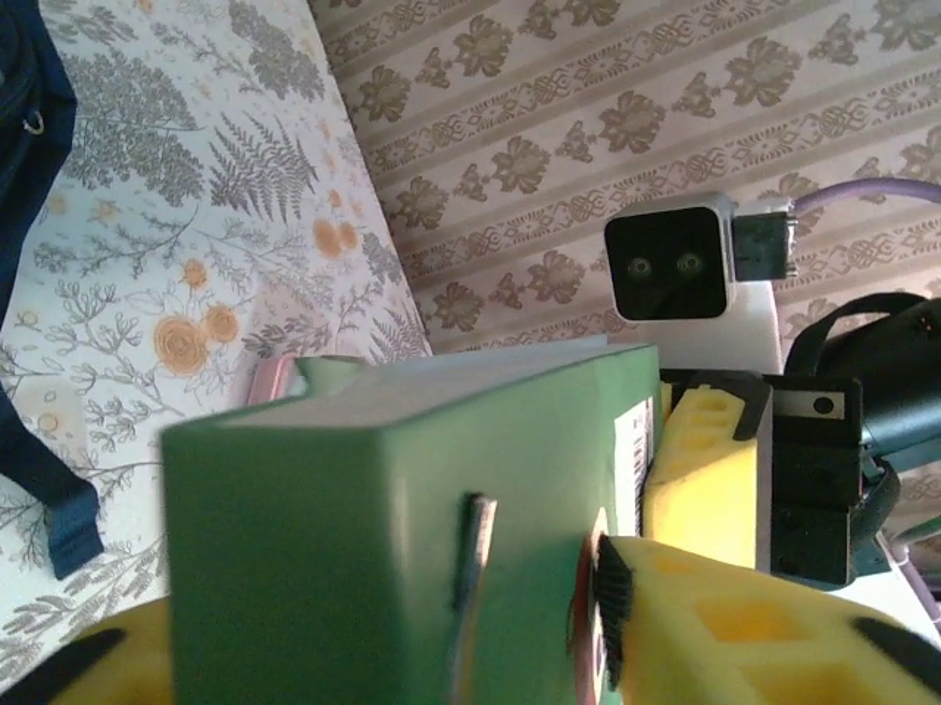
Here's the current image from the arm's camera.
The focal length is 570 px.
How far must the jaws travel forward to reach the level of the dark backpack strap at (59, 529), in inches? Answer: 5.3
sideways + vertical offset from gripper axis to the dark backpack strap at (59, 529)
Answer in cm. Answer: left 20.0, down 12.1
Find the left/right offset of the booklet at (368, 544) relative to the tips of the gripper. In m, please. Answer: left 0.010
